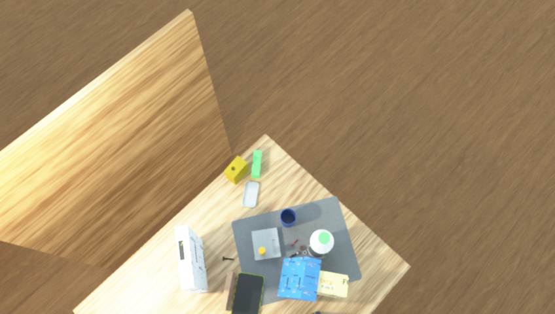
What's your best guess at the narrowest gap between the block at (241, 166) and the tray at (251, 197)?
2.1 centimeters.
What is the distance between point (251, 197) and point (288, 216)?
12.3 centimeters.
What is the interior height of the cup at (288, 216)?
5.7 centimeters.
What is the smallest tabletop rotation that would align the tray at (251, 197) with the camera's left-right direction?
81°.
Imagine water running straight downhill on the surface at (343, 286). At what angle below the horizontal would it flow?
0°.
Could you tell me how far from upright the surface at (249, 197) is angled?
90°.
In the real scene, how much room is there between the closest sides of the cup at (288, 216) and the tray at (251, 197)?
8.4 centimeters.
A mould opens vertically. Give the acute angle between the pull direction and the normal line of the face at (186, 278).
0°.
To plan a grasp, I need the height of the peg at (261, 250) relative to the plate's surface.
6.4 centimeters.
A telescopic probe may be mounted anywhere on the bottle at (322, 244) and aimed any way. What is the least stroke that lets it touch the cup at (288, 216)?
6.1 centimeters.
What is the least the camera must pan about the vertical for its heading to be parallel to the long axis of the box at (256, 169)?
4°.
